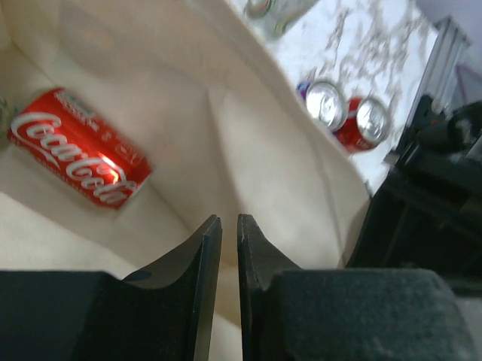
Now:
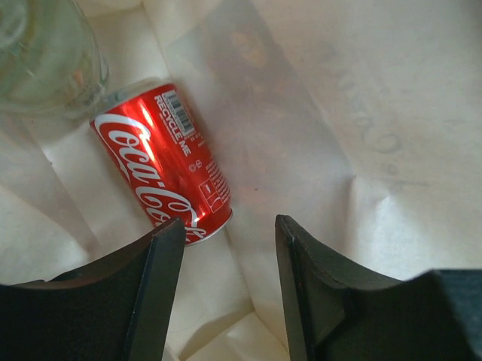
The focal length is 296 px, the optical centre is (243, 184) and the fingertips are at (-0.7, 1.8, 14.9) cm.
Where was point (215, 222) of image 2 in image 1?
[139, 174]
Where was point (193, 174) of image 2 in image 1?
[107, 143]
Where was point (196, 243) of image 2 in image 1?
[131, 196]
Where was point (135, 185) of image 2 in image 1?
[64, 166]
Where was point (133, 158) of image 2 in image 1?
[54, 144]
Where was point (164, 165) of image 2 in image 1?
[81, 141]
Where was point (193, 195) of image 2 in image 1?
[113, 157]
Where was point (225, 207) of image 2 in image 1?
[145, 162]
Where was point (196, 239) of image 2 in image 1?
[130, 193]
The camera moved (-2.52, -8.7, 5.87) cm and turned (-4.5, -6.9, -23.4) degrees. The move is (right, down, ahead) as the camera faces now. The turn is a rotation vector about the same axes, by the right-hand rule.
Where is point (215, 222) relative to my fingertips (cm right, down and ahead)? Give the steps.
Same point in image 1: (139, 174)
Lens distortion: small
Without the rotation = (139, 174) rotated by (4.5, 6.9, 23.4) degrees = (193, 119)
Shift in y = 119 − 222 = -103 px
Pixels from centre = 119 − 184 = -65 px
Depth = (focal length × move down − pixels from centre × move ahead) / shift = (296 × (-8.7) − (-65) × 5.87) / (-103) = (-2575.2 − (-381.55)) / (-103) = -2193.65 / (-103) = 21.3 cm
Right of the camera = (x − centre x) × depth / focal length = (215 − 243) × 21.3 / 296 = -2.0 cm
Down from the camera = (y − centre y) × depth / focal length = (222 − 184) × 21.3 / 296 = 2.7 cm
Offset = (right, down, depth) − fingertips = (-2.0, 2.7, 21.3) − (-0.7, 1.8, 14.9) = (-1.3, 0.9, 6.4) cm
Is that point where the fingertips would close? no
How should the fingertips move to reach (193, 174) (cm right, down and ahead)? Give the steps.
Same point in image 1: (107, 143)
Lens distortion: small
Without the rotation = (107, 143) rotated by (4.5, 6.9, 23.4) degrees = (176, 79)
Shift in y = 79 − 174 = -95 px
Pixels from centre = 79 − 184 = -105 px
Depth = (focal length × move down − pixels from centre × move ahead) / shift = (296 × (-8.7) − (-105) × 5.87) / (-95) = (-2575.2 − (-616.35)) / (-95) = -1958.85 / (-95) = 20.6 cm
Right of the camera = (x − centre x) × depth / focal length = (193 − 243) × 20.6 / 296 = -3.5 cm
Down from the camera = (y − centre y) × depth / focal length = (174 − 184) × 20.6 / 296 = -0.7 cm
Offset = (right, down, depth) − fingertips = (-3.5, -0.7, 20.6) − (-0.7, 1.8, 14.9) = (-2.8, -2.5, 5.7) cm
Is that point where the fingertips would close? no
